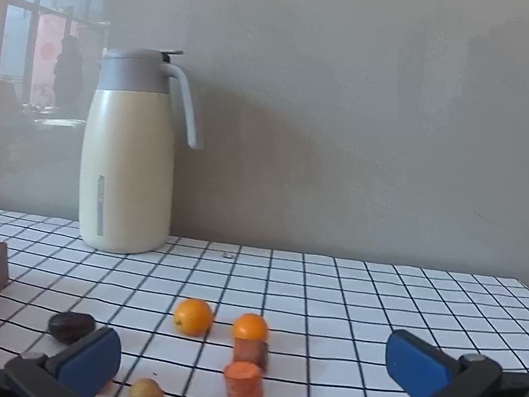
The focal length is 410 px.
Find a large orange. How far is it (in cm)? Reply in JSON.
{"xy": [251, 327], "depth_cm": 35.2}
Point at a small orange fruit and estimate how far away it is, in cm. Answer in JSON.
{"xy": [192, 317], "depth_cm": 35.9}
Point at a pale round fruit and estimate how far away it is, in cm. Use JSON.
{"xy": [147, 396], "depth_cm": 25.1}
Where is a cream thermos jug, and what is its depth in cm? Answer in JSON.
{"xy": [125, 185], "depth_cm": 50.4}
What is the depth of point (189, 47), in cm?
57.8
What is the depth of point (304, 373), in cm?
33.2
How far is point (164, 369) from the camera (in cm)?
31.5
